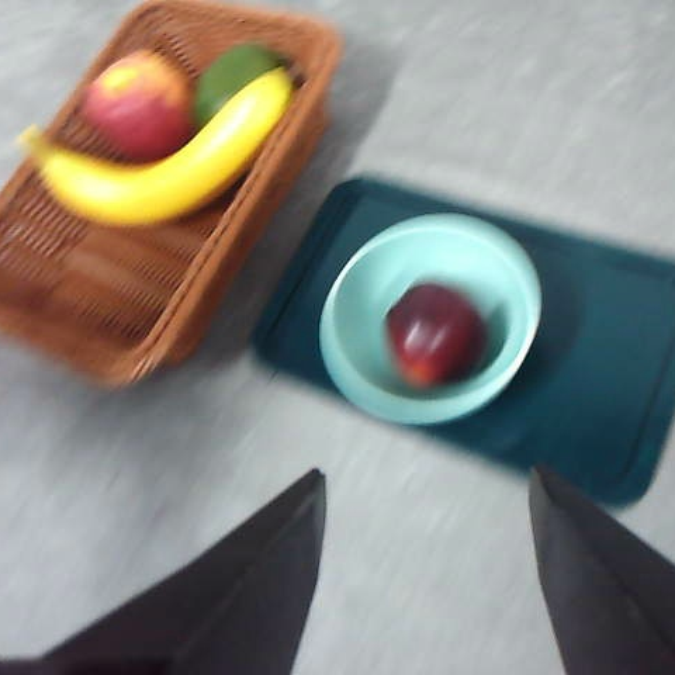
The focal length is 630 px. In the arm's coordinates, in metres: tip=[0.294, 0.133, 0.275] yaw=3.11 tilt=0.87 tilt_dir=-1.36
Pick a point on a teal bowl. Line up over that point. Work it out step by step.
Teal bowl: at (459, 252)
Going straight down, the gripper lands at: (543, 596)
Offset right in the picture ~ -0.032 m
Offset up in the picture ~ 0.187 m
Picture right, in the arm's axes = (cos(yaw), sin(yaw)) = (cos(3.11), sin(3.11)) = (-1.000, 0.032)
Picture up, in the arm's axes = (-sin(yaw), cos(yaw)) = (-0.032, -1.000)
Move = offset right * picture right + offset up * picture up = -0.032 * (-1.000, 0.032) + 0.187 * (-0.032, -1.000) = (0.026, -0.188) m
Target = tip + move = (0.294, 0.133) + (0.026, -0.188) = (0.320, -0.055) m
Length of the move = sqrt(0.026**2 + (-0.188)**2) = 0.190 m
Lined up before moving (within 0.02 m)? 0.190 >= 0.02, so no
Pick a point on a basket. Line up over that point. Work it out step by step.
Basket: at (118, 303)
Going straight down, the gripper lands at: (543, 596)
Offset right in the picture ~ -0.287 m
Offset up in the picture ~ 0.196 m
Picture right, in the arm's axes = (cos(yaw), sin(yaw)) = (cos(3.11), sin(3.11)) = (-1.000, 0.032)
Picture up, in the arm's axes = (-sin(yaw), cos(yaw)) = (-0.032, -1.000)
Move = offset right * picture right + offset up * picture up = -0.287 * (-1.000, 0.032) + 0.196 * (-0.032, -1.000) = (0.281, -0.205) m
Target = tip + move = (0.294, 0.133) + (0.281, -0.205) = (0.575, -0.072) m
Length of the move = sqrt(0.281**2 + (-0.205)**2) = 0.348 m
Lined up before moving (within 0.02 m)? 0.348 >= 0.02, so no
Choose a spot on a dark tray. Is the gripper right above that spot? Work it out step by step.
Dark tray: at (587, 408)
Going straight down, the gripper lands at: (543, 596)
Offset right in the picture ~ 0.033 m
Offset up in the picture ~ 0.099 m
Picture right, in the arm's axes = (cos(yaw), sin(yaw)) = (cos(3.11), sin(3.11)) = (-1.000, 0.032)
Picture up, in the arm's axes = (-sin(yaw), cos(yaw)) = (-0.032, -1.000)
Move = offset right * picture right + offset up * picture up = 0.033 * (-1.000, 0.032) + 0.099 * (-0.032, -1.000) = (-0.036, -0.098) m
Target = tip + move = (0.294, 0.133) + (-0.036, -0.098) = (0.258, 0.035) m
Length of the move = sqrt((-0.036)**2 + (-0.098)**2) = 0.104 m
Lined up (within 0.02 m)? 0.104 >= 0.02, so no
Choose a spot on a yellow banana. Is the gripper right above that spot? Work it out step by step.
Yellow banana: at (108, 193)
Going straight down, the gripper lands at: (543, 596)
Offset right in the picture ~ -0.269 m
Offset up in the picture ~ 0.251 m
Picture right, in the arm's axes = (cos(yaw), sin(yaw)) = (cos(3.11), sin(3.11)) = (-1.000, 0.032)
Picture up, in the arm's axes = (-sin(yaw), cos(yaw)) = (-0.032, -1.000)
Move = offset right * picture right + offset up * picture up = -0.269 * (-1.000, 0.032) + 0.251 * (-0.032, -1.000) = (0.261, -0.260) m
Target = tip + move = (0.294, 0.133) + (0.261, -0.260) = (0.555, -0.127) m
Length of the move = sqrt(0.261**2 + (-0.260)**2) = 0.368 m
Lined up (within 0.02 m)? 0.368 >= 0.02, so no
